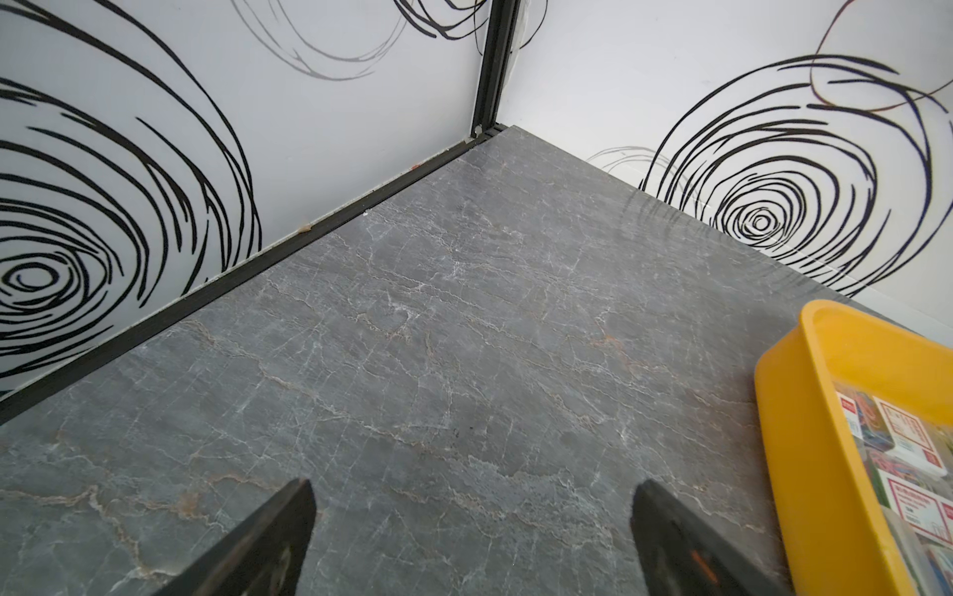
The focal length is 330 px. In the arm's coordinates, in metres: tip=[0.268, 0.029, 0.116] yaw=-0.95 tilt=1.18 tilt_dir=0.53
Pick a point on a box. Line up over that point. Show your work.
Box: at (805, 413)
Where the gripper would land: (427, 544)
Error right in the image ≈ 0.239 m
Error up in the image ≈ 0.066 m
Image right, in the arm's axes = (cos(yaw), sin(yaw)) = (cos(-0.95), sin(-0.95)) = (0.582, -0.813)
Image up, in the arm's axes = (-sin(yaw), cos(yaw)) = (0.813, 0.582)
Move = error right · image right + error up · image up = 0.239 · (0.582, -0.813) + 0.066 · (0.813, 0.582) = (0.193, -0.156) m
Goal = tip + move = (0.268, 0.029) + (0.193, -0.156) = (0.461, -0.127) m
Length of the move = √(0.193² + (-0.156)²) = 0.248 m
Lined up already (within 0.02 m)? 0.248 ≥ 0.02, so no
